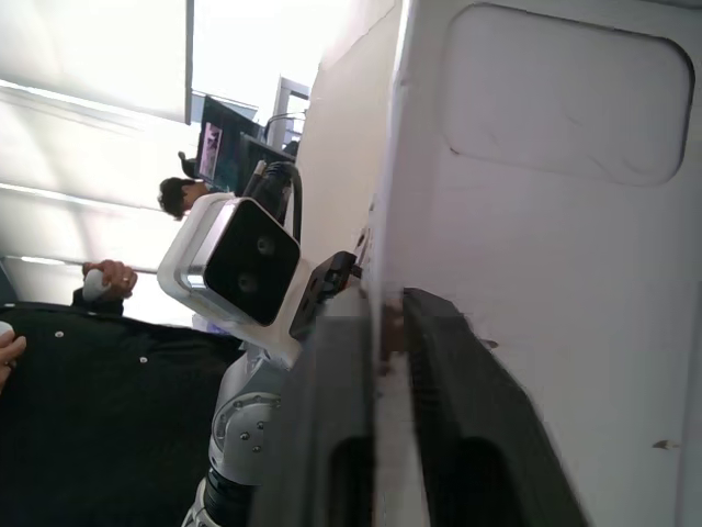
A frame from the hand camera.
the spot at (208, 259) distance from viewpoint:
15.9 cm
the spot at (585, 104) depth (from camera):
11.5 cm
the spot at (465, 195) depth estimate:
10.7 cm
depth of the spot at (620, 26):
11.5 cm
d(the spot at (208, 259), the spot at (505, 232)):
10.4 cm
proximity winner the spot at (505, 232) vs the spot at (245, 296):
the spot at (505, 232)
spatial distance the spot at (570, 295) to the spot at (620, 26):
7.3 cm
distance between the spot at (585, 104) and the spot at (465, 195):
4.4 cm
